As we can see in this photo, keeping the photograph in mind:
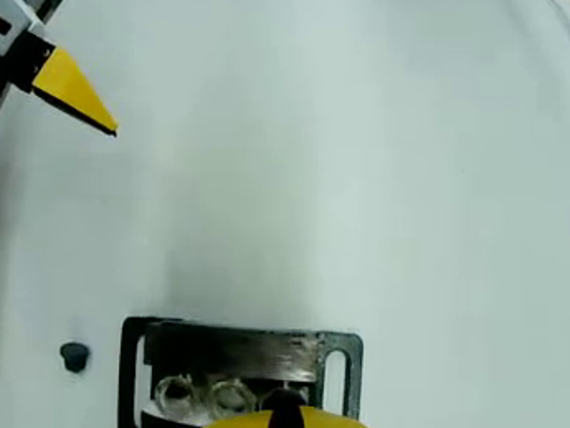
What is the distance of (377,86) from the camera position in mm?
244

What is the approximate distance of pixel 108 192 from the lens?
0.687 ft

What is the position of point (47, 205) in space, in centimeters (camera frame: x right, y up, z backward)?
(-16.6, 1.0, -20.5)

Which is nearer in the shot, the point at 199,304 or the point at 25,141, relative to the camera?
the point at 199,304

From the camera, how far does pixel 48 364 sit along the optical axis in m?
0.170

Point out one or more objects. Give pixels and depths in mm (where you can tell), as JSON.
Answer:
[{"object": "vise", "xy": [137, 372], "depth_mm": 171}, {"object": "glass vials", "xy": [204, 395]}]

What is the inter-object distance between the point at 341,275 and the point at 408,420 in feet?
0.318

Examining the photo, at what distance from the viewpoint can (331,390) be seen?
0.566ft

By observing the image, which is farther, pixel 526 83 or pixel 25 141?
pixel 526 83

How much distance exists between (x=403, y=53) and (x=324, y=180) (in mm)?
142

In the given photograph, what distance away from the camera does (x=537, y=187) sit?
0.224 m

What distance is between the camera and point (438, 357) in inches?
7.17

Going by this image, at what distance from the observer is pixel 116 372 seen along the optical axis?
6.79 inches

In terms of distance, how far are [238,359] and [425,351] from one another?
11.4 cm

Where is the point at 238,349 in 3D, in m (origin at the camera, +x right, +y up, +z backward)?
(-0.020, -0.058, -0.141)

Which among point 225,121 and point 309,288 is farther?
point 225,121

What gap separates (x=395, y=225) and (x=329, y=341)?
0.266 ft

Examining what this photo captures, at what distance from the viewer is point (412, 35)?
268 millimetres
